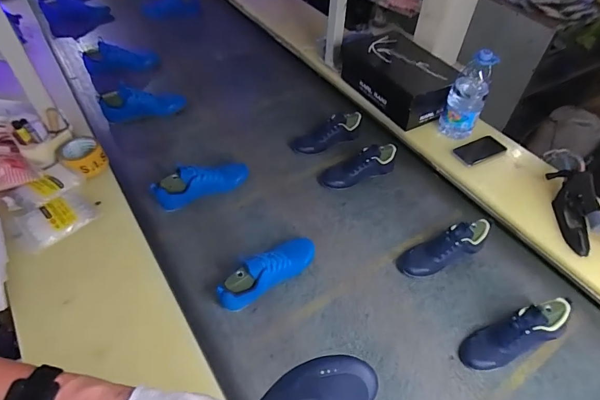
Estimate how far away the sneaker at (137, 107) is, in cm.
115.1
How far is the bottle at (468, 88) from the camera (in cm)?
110.9
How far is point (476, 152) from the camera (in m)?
1.127
